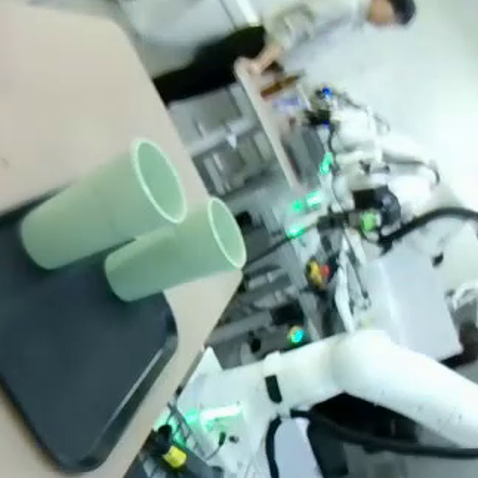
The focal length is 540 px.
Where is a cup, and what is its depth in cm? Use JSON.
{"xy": [133, 196], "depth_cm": 47.3}
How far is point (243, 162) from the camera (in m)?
3.561
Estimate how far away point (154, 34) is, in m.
3.565
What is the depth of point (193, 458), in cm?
90.9
